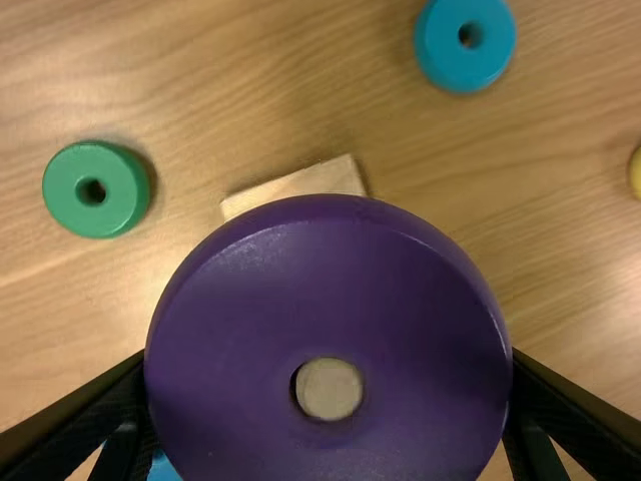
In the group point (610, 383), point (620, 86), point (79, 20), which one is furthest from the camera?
point (610, 383)

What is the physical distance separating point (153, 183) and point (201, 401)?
202mm

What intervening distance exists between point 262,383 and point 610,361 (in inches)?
13.24

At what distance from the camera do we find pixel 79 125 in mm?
236

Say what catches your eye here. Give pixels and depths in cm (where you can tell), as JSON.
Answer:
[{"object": "peg", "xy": [330, 389], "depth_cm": 7.5}, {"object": "purple ring", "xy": [332, 272]}]

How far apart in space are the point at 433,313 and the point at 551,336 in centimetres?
27.6

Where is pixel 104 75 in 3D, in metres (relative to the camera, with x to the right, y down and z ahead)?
(-0.132, -0.098, 0.233)

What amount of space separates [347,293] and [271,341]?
0.055ft

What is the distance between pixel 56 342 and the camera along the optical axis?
257mm

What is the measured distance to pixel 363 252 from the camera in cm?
6.9

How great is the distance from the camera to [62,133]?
0.775 ft

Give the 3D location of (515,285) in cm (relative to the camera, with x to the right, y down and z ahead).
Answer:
(14.0, 3.4, 28.4)

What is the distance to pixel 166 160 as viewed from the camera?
24.5 centimetres

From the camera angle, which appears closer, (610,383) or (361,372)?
(361,372)

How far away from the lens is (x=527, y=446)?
0.067m

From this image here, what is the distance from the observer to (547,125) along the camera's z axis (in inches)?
10.53

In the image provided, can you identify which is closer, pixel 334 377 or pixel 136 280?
pixel 334 377

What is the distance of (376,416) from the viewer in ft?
0.250
